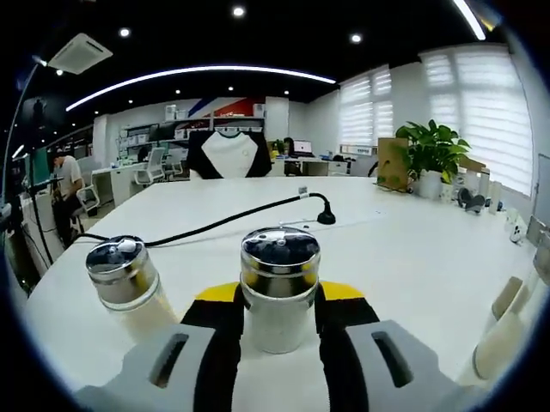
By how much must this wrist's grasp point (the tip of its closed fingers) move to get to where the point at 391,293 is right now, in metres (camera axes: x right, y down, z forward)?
(0.124, 0.048, 0.030)

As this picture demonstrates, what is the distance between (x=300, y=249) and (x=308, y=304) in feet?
0.109

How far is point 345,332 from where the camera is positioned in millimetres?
56

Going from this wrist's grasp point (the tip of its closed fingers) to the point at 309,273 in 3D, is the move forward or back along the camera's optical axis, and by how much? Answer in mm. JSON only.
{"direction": "back", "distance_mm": 40}

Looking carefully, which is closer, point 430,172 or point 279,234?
point 279,234

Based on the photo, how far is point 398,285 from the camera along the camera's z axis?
0.164 meters

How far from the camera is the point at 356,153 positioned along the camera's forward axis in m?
3.317

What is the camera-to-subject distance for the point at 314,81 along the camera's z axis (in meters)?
3.967

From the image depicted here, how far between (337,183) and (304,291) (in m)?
0.774

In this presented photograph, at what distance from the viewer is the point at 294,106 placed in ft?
16.093

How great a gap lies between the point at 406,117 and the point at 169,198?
9.708ft

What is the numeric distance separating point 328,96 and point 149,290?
16.418 feet

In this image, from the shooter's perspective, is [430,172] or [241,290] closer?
[241,290]

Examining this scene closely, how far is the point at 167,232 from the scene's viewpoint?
0.895 feet

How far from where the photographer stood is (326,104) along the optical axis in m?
4.152

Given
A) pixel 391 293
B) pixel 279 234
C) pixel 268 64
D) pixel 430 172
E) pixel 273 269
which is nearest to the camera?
pixel 273 269

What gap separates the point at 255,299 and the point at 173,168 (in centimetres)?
408.7

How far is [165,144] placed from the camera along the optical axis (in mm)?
3721

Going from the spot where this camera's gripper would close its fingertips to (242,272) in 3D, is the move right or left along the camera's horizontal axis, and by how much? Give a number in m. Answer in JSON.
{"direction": "left", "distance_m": 0.018}

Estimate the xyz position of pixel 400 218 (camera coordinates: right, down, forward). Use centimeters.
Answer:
(29.6, 3.6, 37.9)

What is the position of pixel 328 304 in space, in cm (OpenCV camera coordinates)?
(2.3, 5.0, 7.7)

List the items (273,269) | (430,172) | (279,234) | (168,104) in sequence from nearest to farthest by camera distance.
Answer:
(273,269), (279,234), (430,172), (168,104)

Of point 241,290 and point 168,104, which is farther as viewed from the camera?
point 168,104

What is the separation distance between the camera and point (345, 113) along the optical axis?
349.4 cm

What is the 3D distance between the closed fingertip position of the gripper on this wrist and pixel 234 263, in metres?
0.107

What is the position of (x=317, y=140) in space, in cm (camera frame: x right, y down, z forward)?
(100.8, -176.9, 475.0)

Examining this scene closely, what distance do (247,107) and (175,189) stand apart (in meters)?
4.785
